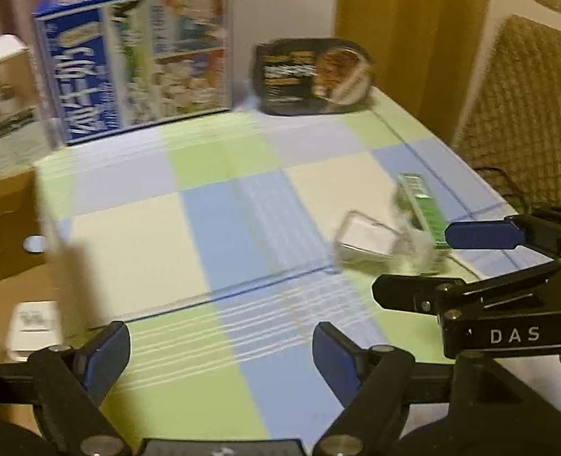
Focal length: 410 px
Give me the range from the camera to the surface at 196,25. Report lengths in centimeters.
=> 53.9 cm
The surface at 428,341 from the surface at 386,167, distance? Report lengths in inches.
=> 11.2 in
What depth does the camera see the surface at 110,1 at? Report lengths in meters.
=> 0.455 m
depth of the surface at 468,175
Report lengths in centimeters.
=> 59.8 cm
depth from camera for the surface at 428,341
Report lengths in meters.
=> 0.388 m
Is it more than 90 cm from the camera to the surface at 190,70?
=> no
